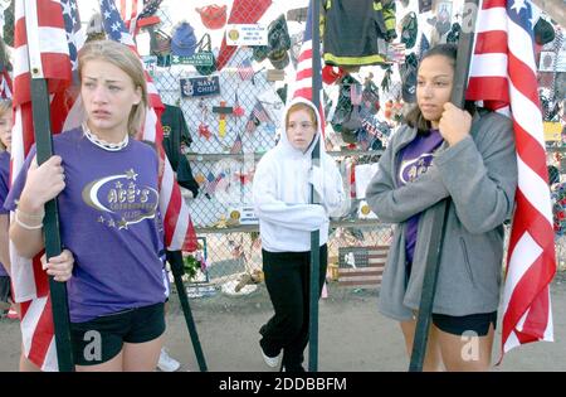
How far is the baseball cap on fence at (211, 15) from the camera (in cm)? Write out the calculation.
Opposite edges: (195, 10), (227, 10)
Physical span ≈ 32.0 cm
Apparent span = 227 - 195 = 32 px
Focal length ≈ 460 px
Distance = focal length · physical span / apparent span = 460 · 32.0 / 32 = 460.0 cm
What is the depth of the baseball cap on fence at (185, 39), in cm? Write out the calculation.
Opposite edges: (183, 21), (183, 57)
Physical span ≈ 35.7 cm
Apparent span = 57 - 21 = 36 px
Distance = focal length · physical span / apparent span = 460 · 35.7 / 36 = 456.2 cm
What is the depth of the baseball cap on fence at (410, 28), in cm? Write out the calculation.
Opposite edges: (410, 11), (408, 49)
Physical span ≈ 38.6 cm
Apparent span = √((410 - 408)² + (49 - 11)²) = 38 px
Distance = focal length · physical span / apparent span = 460 · 38.6 / 38 = 467.3 cm
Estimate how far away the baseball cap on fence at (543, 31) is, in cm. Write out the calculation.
Opposite edges: (542, 17), (542, 45)
Physical span ≈ 28.2 cm
Apparent span = 45 - 17 = 28 px
Distance = focal length · physical span / apparent span = 460 · 28.2 / 28 = 463.3 cm
